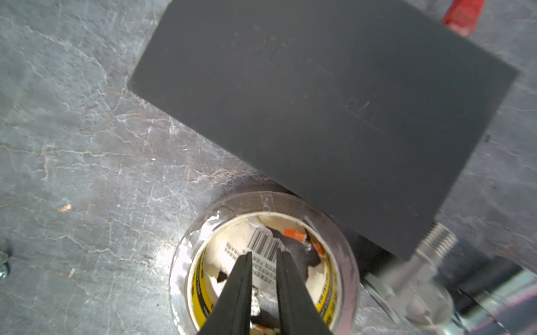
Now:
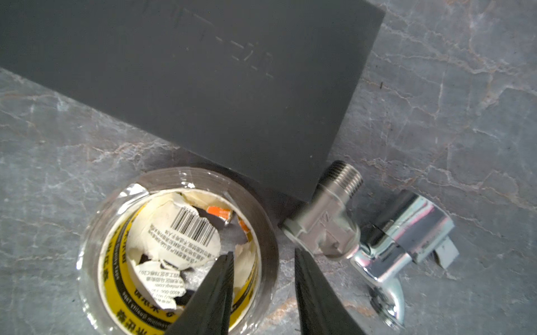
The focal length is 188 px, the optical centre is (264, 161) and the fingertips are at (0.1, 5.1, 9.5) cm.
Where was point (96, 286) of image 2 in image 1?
[185, 301]
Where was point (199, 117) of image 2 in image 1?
[304, 161]
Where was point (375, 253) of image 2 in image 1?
[467, 325]
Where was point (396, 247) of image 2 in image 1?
[494, 323]
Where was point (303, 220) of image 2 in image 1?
[390, 279]
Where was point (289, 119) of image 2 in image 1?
[395, 173]
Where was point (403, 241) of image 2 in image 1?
[505, 320]
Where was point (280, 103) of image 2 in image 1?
[389, 157]
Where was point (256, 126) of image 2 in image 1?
[359, 177]
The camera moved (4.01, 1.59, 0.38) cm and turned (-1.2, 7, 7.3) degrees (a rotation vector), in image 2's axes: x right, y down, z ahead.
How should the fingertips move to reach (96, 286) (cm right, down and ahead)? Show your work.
Match in image 1: (185, 301)
Lens distortion: small
With the camera's turn undone = (185, 301) rotated by (1.2, -7, -7.3) degrees = (178, 313)
Shift in x = 178 - 96 = 82 px
Pixels from centre = 178 - 264 = -86 px
Depth = (focal length · move right - pixels from centre · move ahead) / shift = (188 · 4.01 - (-86) · 0.38) / 82 = (753.88 - (-32.68)) / 82 = 786.56 / 82 = 9.6 cm
Right of the camera ≈ -8.6 cm
Down from the camera ≈ 6.0 cm
Offset = (right, down, depth) - fingertips = (-8.6, 6.0, 9.6) - (0.1, 5.1, 9.5) = (-8.7, 0.9, 0.1) cm
Between the fingers? no
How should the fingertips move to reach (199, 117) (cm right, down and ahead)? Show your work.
Match in image 1: (304, 161)
Lens distortion: small
With the camera's turn undone = (304, 161) rotated by (1.2, -7, -7.3) degrees = (280, 154)
Shift in x = 280 - 199 = 81 px
Pixels from centre = 280 - 264 = 16 px
Depth = (focal length · move right - pixels from centre · move ahead) / shift = (188 · 4.01 - 16 · 0.38) / 81 = (753.88 - 6.08) / 81 = 747.8 / 81 = 9.2 cm
Right of the camera ≈ -3.2 cm
Down from the camera ≈ -2.0 cm
Offset = (right, down, depth) - fingertips = (-3.2, -2.0, 9.2) - (0.1, 5.1, 9.5) = (-3.3, -7.1, -0.3) cm
Between the fingers? no
